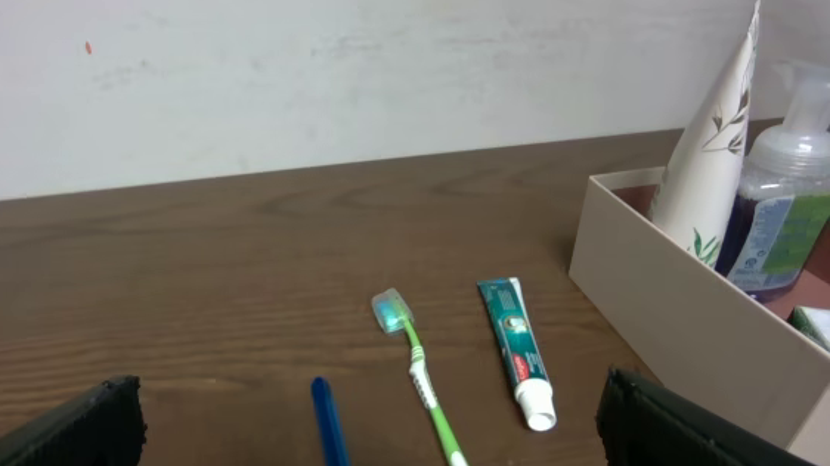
Gripper needs to go left or right to reach the small toothpaste tube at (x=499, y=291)?
right
Along the line the hand is pointing, how far ahead of the fingertips does the green toothbrush lie? Give it in mm. A rough figure will do.
228 millimeters
Looking down the gripper's axis, how far ahead of the tips is the small toothpaste tube? Give it in mm. A rough figure will do.
238 millimeters
Left or right of the claw is the green toothbrush?
right
